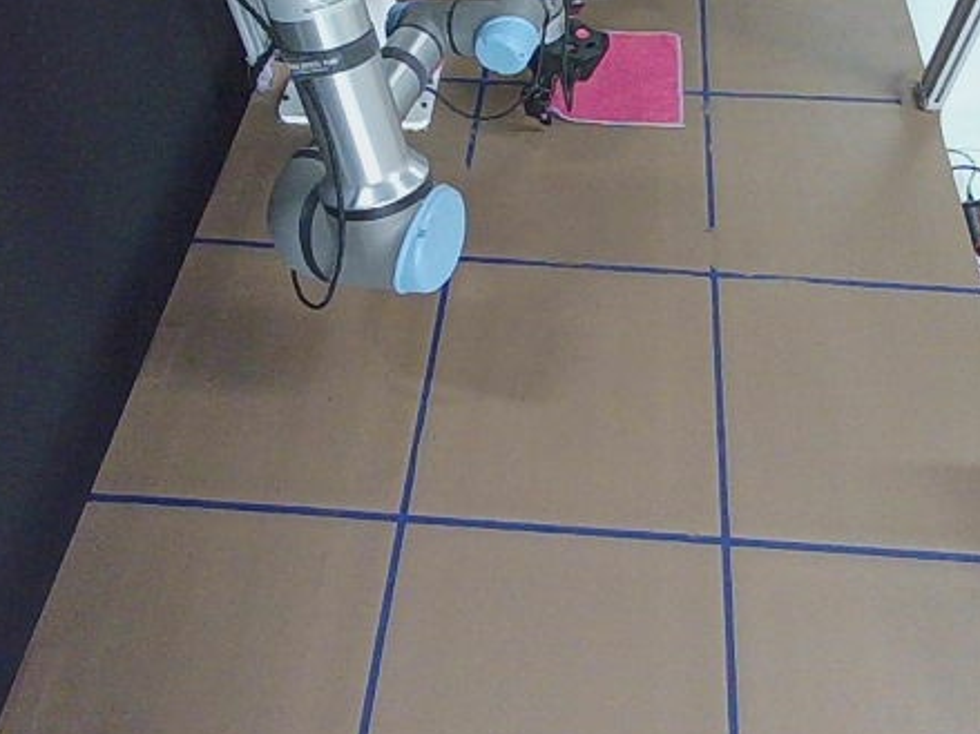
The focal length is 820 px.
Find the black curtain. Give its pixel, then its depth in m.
(50, 76), 1.017 m
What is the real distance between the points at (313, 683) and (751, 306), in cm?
75.1
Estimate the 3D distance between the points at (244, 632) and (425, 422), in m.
0.321
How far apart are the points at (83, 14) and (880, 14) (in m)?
1.359
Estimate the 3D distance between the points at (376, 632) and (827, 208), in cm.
90.2
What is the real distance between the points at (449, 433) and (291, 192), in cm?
38.1
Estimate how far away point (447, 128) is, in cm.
141.2
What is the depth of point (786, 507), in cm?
103.1
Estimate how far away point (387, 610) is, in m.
0.962
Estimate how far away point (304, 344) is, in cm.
116.7
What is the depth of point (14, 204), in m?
0.978
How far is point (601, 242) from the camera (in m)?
1.273
